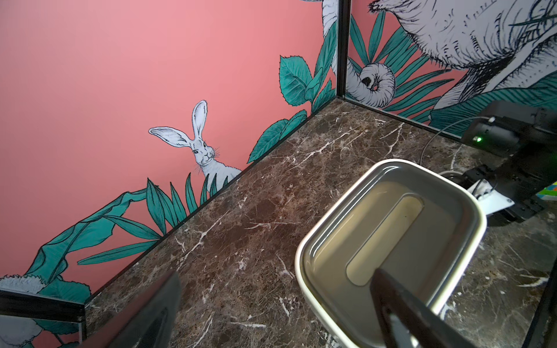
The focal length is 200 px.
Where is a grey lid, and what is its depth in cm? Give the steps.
Location: (405, 224)
Edge pixels: (328, 314), (451, 184)
Span in the image = √((451 − 328)² + (314 − 184)²) = 179 px
True span ≈ 18.0 cm
Distance = focal length × true span / span in the image = 200 × 18.0 / 179 = 20.1 cm
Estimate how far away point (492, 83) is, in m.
0.531
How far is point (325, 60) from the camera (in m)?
0.780
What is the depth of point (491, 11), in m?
0.459
